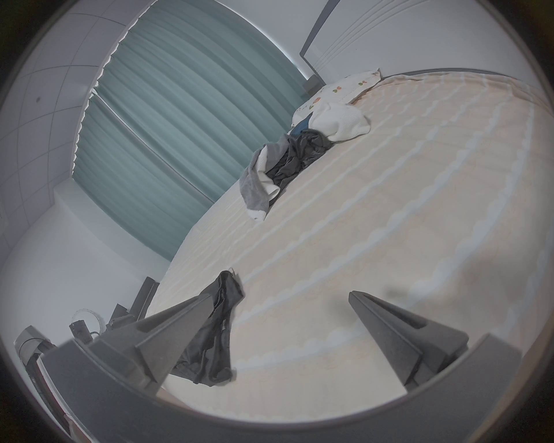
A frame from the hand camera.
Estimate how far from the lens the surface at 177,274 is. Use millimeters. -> 734 mm
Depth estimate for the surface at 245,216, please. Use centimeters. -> 51.1 cm
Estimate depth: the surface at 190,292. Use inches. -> 17.4 in
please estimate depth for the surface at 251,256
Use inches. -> 12.5 in
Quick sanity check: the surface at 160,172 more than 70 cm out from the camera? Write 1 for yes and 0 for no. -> 1
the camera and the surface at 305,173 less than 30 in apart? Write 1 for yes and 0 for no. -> 1
